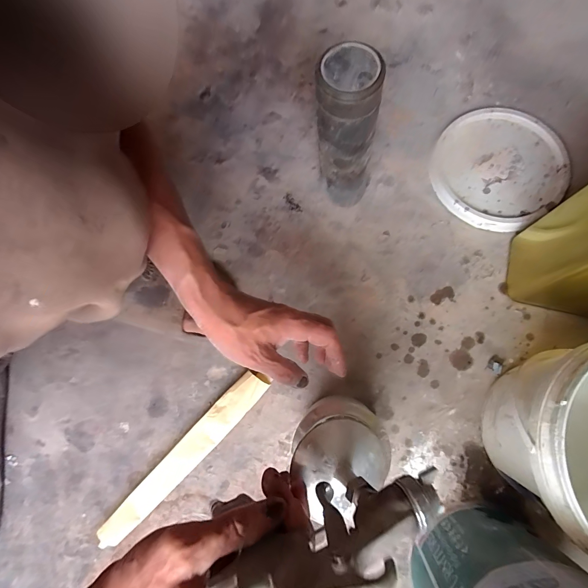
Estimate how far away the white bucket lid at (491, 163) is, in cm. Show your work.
Opposite edges: (428, 170), (570, 170)
Physical size ≈ 21.5 cm
Size in the image = 570 - 428 = 142 px
Focal length ≈ 340 px
Distance from the camera = focal length · physical size / size in the image = 340 · 21.5 / 142 = 51.5 cm
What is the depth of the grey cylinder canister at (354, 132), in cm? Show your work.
Opposite edges: (350, 41), (350, 205)
Physical size ≈ 20.7 cm
Size in the image = 205 - 41 = 164 px
Distance from the camera = focal length · physical size / size in the image = 340 · 20.7 / 164 = 42.9 cm
